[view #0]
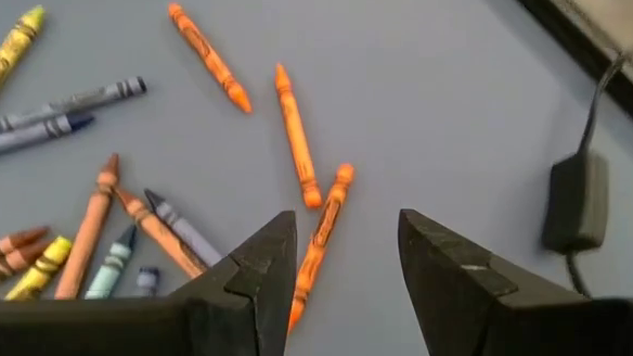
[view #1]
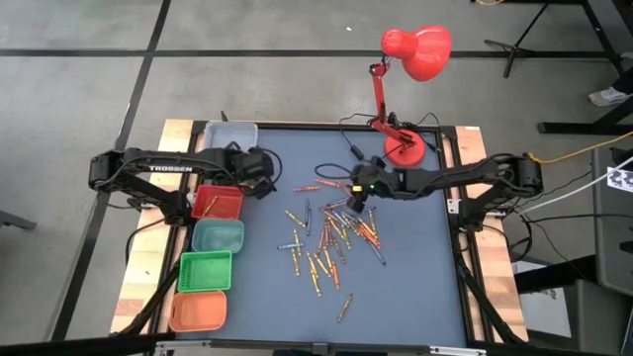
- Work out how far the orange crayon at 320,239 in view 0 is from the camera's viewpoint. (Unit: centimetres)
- 17.5 centimeters
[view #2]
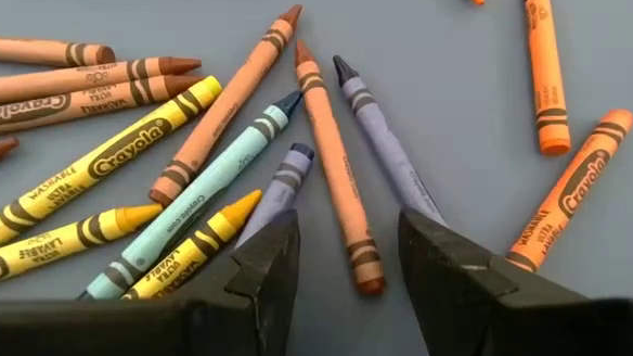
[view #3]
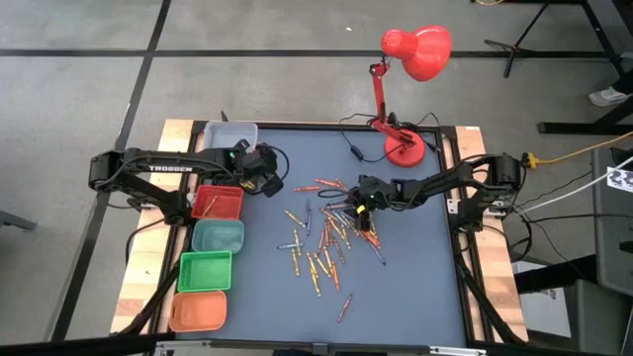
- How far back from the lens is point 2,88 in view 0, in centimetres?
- 19.2 centimeters
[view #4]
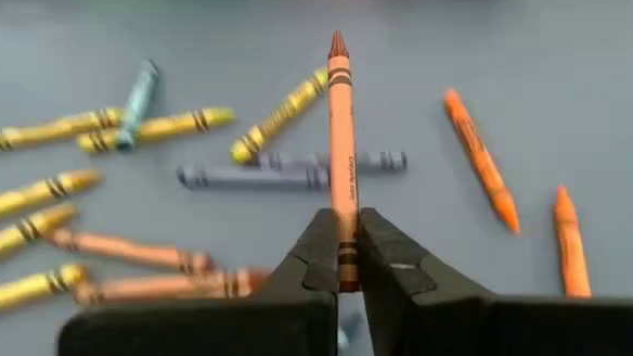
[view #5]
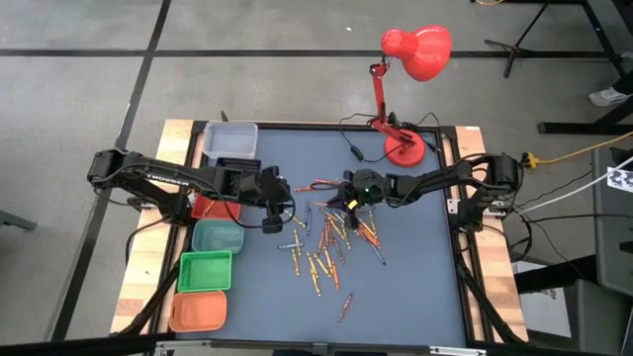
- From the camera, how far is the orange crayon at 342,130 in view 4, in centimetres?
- 11.6 centimeters
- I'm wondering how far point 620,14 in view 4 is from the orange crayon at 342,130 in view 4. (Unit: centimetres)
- 28.5 centimeters
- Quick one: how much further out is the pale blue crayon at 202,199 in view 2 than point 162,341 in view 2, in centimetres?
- 7.2 centimeters
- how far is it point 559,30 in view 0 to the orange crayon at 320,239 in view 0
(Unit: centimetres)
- 24.2 centimeters
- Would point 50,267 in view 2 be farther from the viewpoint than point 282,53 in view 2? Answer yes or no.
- no
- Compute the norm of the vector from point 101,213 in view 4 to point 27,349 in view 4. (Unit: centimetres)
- 6.6 centimeters
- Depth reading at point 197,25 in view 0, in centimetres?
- 22.6 centimeters
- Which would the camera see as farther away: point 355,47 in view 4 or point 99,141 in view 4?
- point 355,47 in view 4
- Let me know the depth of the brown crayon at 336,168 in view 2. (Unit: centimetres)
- 11.1 centimeters
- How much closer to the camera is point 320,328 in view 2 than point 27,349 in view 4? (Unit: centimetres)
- 5.0 centimeters
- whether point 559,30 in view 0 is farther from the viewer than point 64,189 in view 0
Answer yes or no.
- yes
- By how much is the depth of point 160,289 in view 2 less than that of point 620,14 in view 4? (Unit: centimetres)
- 16.5 centimeters
